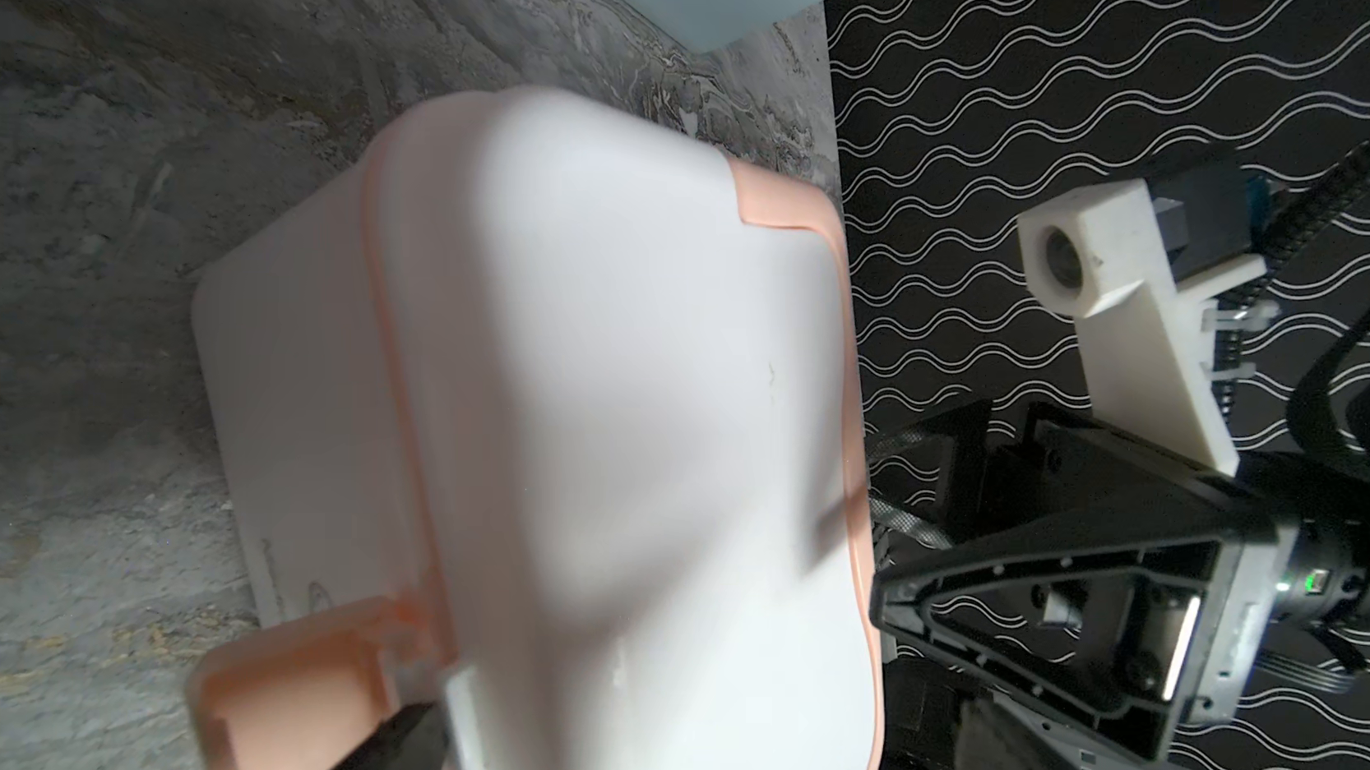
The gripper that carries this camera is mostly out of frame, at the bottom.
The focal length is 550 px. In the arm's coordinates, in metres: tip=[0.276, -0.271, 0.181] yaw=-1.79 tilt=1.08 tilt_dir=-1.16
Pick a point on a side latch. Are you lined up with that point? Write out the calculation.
Side latch: at (469, 744)
Where the gripper would land if it went straight down: (631, 716)
Gap right in the image ≈ -0.021 m
Gap up in the image ≈ -0.002 m
Image right, in the arm's axes = (cos(yaw), sin(yaw)) = (cos(-1.79), sin(-1.79)) = (-0.217, -0.976)
Image up, in the arm's axes = (-sin(yaw), cos(yaw)) = (0.976, -0.217)
Move = gap right × image right + gap up × image up = -0.021 × (-0.217, -0.976) + (-0.002) × (0.976, -0.217) = (0.003, 0.021) m
Goal = tip + move = (0.276, -0.271) + (0.003, 0.021) = (0.279, -0.250) m
Length of the move = √(0.003² + 0.021²) = 0.021 m
Lined up (within 0.02 m)? 0.021 ≥ 0.02, so no
